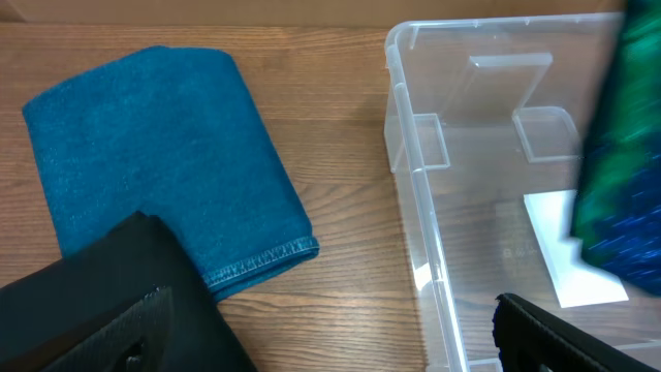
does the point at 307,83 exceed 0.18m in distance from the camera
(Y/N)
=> Y
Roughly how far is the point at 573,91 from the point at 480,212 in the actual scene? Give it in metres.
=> 0.188m
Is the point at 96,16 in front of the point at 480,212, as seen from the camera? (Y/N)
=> N
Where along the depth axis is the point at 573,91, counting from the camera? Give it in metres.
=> 0.397m
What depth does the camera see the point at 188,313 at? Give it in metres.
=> 0.270m
